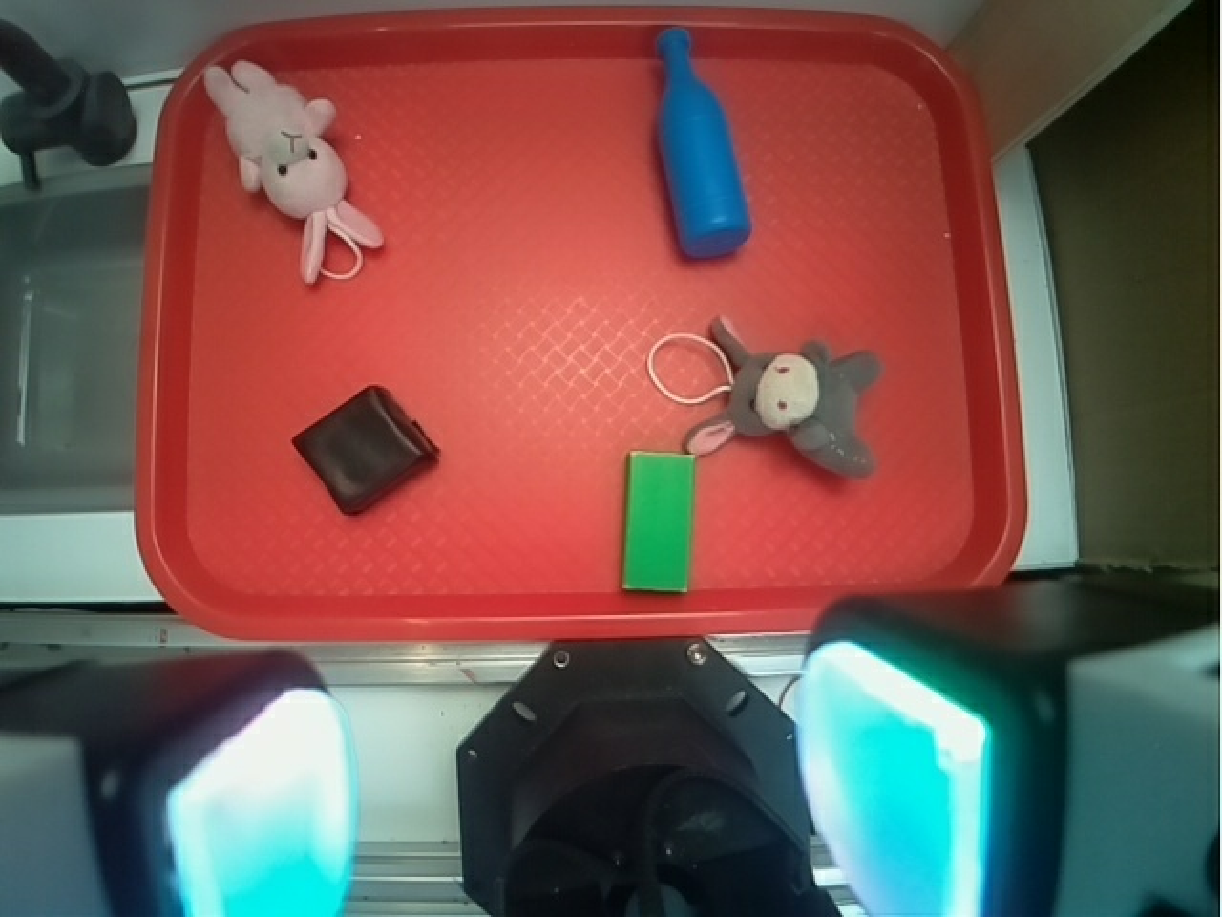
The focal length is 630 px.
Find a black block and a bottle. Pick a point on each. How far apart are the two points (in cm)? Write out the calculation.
Black block: at (367, 447), depth ≈ 27.1 cm
Bottle: at (699, 148), depth ≈ 27.7 cm
Gap across the image ≈ 19.8 cm
Depth gap = 27.7 - 27.1 = 0.6 cm
Straight-line distance = sqrt(gap across the image^2 + depth gap^2) = sqrt(19.8^2 + 0.6^2) = 19.8 cm
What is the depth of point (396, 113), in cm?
30.1
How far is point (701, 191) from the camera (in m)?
0.276
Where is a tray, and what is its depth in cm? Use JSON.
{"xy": [573, 606], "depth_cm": 27.8}
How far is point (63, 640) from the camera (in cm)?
28.5
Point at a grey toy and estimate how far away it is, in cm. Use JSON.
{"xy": [800, 396], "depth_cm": 26.3}
